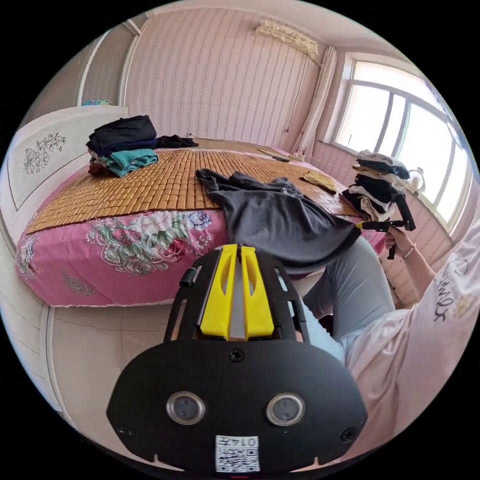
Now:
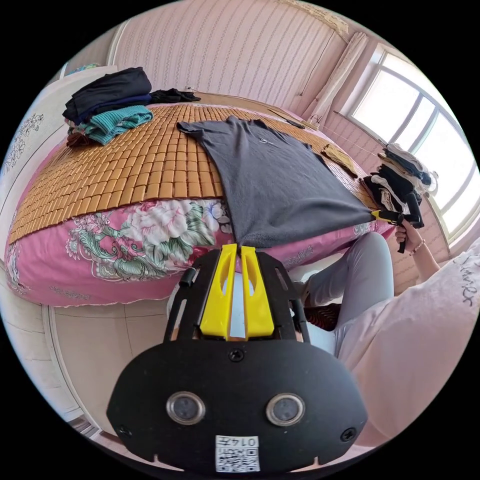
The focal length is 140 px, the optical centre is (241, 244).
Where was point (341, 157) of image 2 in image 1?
[321, 179]
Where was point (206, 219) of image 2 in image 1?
[185, 222]
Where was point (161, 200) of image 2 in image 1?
[158, 210]
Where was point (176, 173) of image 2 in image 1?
[170, 196]
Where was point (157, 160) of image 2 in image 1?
[159, 188]
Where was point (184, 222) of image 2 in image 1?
[170, 223]
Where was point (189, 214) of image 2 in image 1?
[174, 218]
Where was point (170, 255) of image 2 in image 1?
[157, 243]
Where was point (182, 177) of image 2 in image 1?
[174, 198]
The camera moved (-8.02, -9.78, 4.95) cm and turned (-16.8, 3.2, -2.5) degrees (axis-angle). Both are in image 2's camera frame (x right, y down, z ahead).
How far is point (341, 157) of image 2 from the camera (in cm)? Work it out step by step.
Match in image 1: (321, 179)
Lens distortion: too large to triangulate
Depth by eye ≈ 63.6 cm
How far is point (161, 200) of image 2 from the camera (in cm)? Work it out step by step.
Match in image 1: (158, 210)
Lens distortion: too large to triangulate
Depth by eye ≈ 19.2 cm
